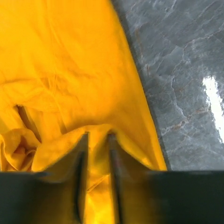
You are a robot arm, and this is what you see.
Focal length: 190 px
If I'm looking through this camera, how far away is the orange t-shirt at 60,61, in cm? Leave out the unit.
18.2
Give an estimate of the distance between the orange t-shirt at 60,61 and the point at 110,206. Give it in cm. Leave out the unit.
15.7
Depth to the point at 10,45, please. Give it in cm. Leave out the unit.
19.6
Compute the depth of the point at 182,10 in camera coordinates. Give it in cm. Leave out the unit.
14.8
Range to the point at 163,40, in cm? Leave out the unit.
15.8
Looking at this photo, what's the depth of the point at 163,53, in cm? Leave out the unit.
16.1
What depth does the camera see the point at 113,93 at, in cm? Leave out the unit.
17.5
